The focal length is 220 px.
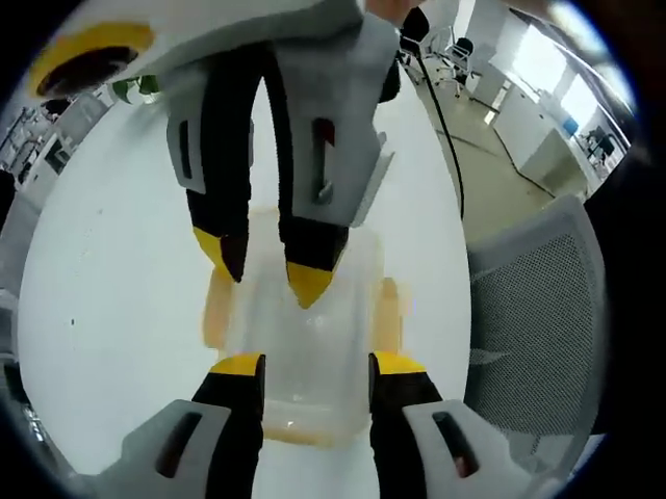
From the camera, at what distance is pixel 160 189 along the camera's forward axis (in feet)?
0.865

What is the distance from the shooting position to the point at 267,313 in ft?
0.689

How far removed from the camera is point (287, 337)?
0.664ft

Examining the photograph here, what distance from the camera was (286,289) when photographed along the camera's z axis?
22.0 cm

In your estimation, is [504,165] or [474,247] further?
[504,165]

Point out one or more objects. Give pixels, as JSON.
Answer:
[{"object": "white bench", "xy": [114, 312]}]

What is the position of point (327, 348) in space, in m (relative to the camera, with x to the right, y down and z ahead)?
(0.000, 0.094, 0.200)

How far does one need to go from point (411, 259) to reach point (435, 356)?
114 millimetres

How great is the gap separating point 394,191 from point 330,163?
0.772 feet

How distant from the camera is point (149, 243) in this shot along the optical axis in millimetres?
230

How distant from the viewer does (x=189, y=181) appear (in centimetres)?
8.5

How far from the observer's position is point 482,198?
1295 mm

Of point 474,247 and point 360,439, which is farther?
point 474,247

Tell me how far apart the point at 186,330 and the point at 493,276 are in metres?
0.379

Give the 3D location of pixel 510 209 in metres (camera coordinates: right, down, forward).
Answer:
(1.477, -0.344, 1.290)

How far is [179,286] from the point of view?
213 millimetres

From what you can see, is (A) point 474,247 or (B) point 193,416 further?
(A) point 474,247

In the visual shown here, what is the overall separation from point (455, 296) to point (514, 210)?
1797 millimetres
